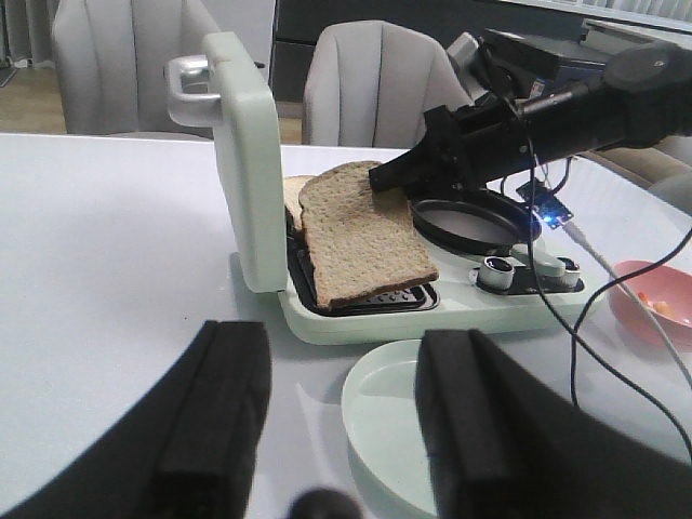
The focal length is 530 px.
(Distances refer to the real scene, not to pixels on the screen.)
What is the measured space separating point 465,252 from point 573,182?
557mm

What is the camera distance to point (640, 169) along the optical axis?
1493 millimetres

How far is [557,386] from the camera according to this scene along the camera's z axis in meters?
0.510

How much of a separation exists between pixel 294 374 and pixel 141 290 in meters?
0.188

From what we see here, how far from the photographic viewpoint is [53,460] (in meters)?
0.360

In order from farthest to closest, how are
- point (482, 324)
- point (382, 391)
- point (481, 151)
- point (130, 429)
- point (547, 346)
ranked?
point (547, 346)
point (482, 324)
point (382, 391)
point (481, 151)
point (130, 429)

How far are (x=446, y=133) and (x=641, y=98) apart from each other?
13.9 centimetres

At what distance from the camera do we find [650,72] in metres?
0.383

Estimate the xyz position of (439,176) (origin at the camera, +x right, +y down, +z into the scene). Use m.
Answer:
(0.079, -0.050, 0.455)

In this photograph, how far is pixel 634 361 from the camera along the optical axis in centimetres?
56.6

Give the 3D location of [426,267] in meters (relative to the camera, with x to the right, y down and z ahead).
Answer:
(0.068, 0.027, 0.450)

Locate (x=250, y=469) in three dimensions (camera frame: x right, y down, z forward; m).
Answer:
(-0.016, 0.038, 0.087)

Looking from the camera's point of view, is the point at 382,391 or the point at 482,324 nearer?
the point at 382,391

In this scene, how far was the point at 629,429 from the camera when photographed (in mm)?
480

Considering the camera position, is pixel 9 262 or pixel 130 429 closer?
pixel 130 429

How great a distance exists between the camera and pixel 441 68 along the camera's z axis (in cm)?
144.3

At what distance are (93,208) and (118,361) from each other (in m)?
0.283

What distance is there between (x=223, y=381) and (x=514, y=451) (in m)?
0.048

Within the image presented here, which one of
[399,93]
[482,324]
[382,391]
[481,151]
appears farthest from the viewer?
[399,93]

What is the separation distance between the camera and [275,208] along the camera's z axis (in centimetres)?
37.0

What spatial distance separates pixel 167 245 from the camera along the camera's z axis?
2.005 ft

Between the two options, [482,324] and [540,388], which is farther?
[482,324]

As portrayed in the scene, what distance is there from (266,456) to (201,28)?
58.41 inches
